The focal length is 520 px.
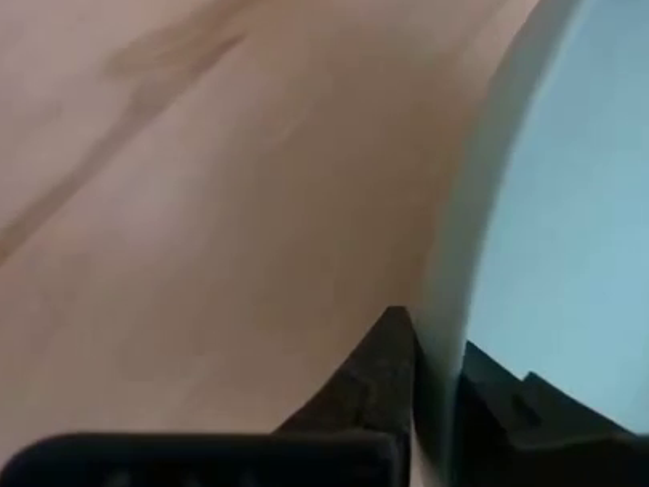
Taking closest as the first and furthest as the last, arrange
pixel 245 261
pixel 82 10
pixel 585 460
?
pixel 585 460 → pixel 82 10 → pixel 245 261

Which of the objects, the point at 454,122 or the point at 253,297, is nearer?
the point at 253,297

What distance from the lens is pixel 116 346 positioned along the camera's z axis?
110 millimetres

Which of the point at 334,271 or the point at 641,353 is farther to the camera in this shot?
the point at 641,353

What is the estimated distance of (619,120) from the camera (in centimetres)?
12.6

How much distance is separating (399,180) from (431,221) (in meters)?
0.018

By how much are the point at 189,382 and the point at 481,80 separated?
12.8 cm

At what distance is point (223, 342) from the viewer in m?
0.123

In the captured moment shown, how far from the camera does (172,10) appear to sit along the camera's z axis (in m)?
0.112

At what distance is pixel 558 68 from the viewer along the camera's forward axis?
2.98 inches

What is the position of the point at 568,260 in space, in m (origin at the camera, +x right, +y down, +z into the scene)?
(0.063, 0.004, 0.131)

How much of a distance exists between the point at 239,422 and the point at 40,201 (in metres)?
0.066

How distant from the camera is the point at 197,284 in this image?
0.390 ft

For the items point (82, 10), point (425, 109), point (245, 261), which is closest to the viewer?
point (82, 10)

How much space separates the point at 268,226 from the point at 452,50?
0.279 ft

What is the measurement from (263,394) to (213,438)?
0.313ft

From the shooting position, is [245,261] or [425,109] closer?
[245,261]

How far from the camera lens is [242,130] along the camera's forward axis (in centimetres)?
12.3

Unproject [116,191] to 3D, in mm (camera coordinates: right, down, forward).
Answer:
(-42, -11, 108)

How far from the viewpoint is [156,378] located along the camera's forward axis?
0.376ft

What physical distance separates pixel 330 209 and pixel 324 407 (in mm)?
78

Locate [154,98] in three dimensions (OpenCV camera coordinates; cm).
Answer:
(-3.5, -3.1, 11.1)

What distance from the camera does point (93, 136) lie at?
10.5cm
